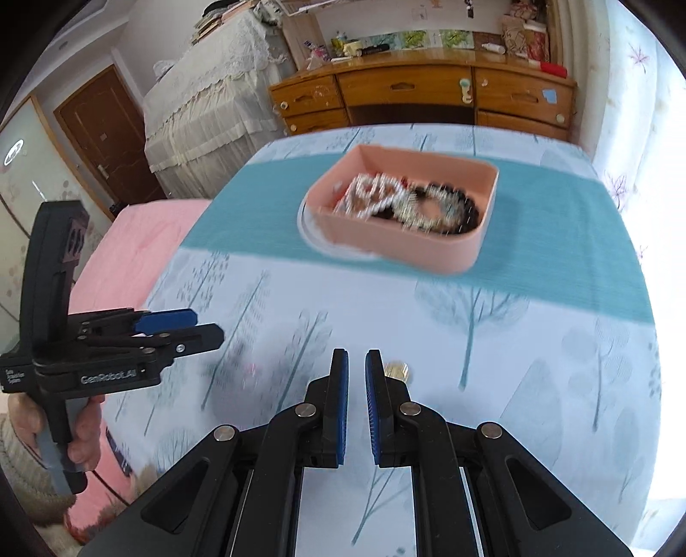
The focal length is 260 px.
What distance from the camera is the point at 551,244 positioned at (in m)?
0.207

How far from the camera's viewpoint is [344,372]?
104mm

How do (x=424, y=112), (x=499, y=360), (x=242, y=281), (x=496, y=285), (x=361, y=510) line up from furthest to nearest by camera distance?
(x=424, y=112) → (x=242, y=281) → (x=496, y=285) → (x=499, y=360) → (x=361, y=510)

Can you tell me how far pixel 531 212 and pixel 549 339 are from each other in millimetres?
150

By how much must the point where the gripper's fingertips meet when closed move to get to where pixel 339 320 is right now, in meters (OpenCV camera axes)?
(-0.014, -0.015, 0.095)

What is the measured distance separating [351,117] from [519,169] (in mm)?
856

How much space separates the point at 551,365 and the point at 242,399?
0.255m

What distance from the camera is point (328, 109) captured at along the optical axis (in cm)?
88.1

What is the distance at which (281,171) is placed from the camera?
1.353ft

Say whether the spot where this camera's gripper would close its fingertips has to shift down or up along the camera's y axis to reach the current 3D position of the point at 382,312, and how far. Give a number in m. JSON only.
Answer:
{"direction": "up", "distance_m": 0.022}

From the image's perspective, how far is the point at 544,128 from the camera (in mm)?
565

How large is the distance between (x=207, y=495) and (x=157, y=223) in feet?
3.705

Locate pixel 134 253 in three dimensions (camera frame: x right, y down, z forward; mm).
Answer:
(-867, -163, 761)

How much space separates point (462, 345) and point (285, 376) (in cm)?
14.4

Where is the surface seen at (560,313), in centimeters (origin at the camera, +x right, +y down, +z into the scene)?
(17.2, 1.5, 17.2)

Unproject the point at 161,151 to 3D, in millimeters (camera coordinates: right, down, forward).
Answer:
(-1456, -1085, 1365)

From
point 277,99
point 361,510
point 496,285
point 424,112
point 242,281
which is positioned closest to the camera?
point 361,510

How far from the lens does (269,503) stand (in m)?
0.044

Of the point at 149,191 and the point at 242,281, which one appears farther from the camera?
the point at 149,191

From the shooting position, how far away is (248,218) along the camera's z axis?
35.4 cm

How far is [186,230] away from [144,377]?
74.2 cm

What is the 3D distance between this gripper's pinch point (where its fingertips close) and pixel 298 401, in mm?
91

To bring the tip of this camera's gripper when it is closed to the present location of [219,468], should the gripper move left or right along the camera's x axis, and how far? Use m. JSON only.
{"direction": "left", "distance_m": 0.037}

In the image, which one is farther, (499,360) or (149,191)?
(149,191)

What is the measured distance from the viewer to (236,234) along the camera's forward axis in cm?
34.1

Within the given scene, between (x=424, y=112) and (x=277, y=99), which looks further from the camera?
(x=277, y=99)

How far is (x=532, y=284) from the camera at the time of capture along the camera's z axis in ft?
0.633
